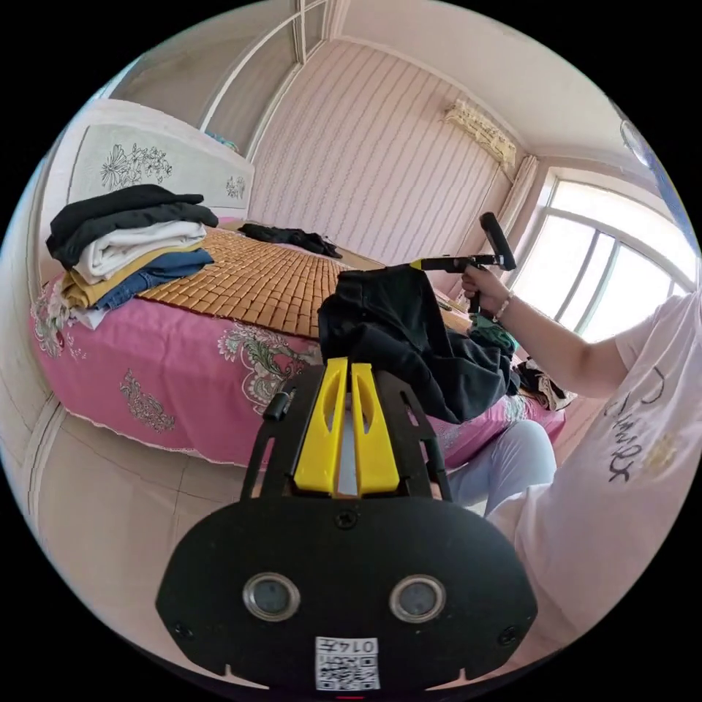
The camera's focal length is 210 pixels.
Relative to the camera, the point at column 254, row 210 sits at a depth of 205.7 centimetres.
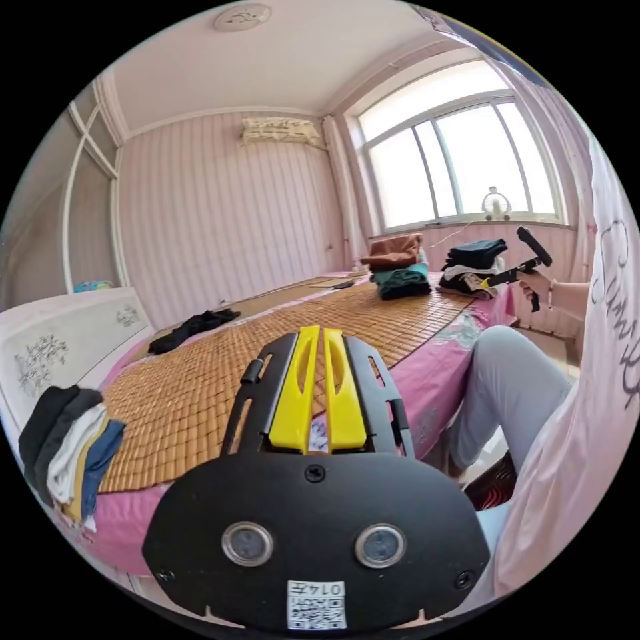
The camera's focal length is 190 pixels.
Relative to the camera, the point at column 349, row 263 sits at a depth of 307.6 centimetres.
